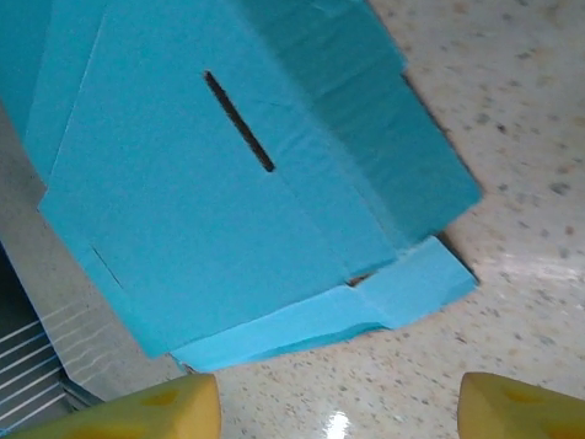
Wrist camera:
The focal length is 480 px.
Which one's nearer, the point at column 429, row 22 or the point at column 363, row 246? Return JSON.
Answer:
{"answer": "point at column 429, row 22"}
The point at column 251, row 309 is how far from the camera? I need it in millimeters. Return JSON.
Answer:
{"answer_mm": 217}
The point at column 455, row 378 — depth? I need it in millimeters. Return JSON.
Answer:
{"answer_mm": 168}
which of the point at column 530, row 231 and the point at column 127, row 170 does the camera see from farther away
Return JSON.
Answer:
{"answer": "point at column 127, row 170"}
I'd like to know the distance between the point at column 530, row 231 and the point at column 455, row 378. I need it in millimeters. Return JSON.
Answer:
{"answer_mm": 68}
